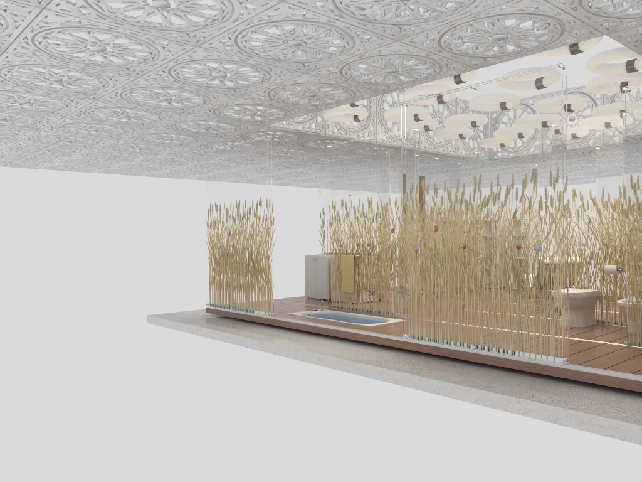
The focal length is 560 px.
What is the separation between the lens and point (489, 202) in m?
5.33

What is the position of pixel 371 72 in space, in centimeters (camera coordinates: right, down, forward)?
(51, -171, 564)

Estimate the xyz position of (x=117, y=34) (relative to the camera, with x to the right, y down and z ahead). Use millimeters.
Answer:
(-1658, -1679, 4532)

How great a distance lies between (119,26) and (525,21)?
317 cm

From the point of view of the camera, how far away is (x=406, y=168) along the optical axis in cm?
609

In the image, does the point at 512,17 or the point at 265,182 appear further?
the point at 265,182

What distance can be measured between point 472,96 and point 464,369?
105 inches

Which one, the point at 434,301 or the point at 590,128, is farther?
the point at 590,128

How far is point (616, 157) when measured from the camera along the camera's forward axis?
6.83m

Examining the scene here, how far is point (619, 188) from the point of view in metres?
6.80

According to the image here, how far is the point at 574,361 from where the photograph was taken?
4.93m

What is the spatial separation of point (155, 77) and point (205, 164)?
142 inches

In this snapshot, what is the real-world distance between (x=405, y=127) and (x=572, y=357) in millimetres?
2863

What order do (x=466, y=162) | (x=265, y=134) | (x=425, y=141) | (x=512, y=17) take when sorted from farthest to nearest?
(x=265, y=134) > (x=425, y=141) > (x=466, y=162) > (x=512, y=17)

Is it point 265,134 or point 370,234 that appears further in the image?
point 265,134

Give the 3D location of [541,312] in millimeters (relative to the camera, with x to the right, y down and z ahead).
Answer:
(1966, 641, 4961)

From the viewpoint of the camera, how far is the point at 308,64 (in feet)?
17.6

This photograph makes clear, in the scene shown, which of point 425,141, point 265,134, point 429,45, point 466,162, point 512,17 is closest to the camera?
point 512,17

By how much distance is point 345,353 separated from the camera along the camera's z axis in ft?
20.4

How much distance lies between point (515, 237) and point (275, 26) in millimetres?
2823

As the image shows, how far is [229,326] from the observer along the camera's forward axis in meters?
8.18

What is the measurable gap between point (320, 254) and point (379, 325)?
12.0 ft

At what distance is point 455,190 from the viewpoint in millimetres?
5624
